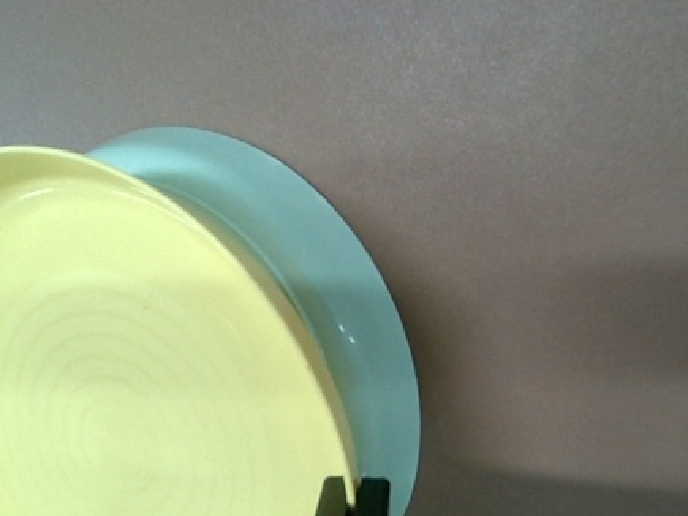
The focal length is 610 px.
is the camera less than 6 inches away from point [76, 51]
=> no
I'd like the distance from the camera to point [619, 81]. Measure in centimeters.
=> 14.6 centimeters
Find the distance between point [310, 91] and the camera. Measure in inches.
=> 7.4 inches
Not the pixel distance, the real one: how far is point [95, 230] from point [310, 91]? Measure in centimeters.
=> 7.5 centimeters
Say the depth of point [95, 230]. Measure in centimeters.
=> 18.7 centimeters
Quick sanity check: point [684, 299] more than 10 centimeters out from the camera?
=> yes
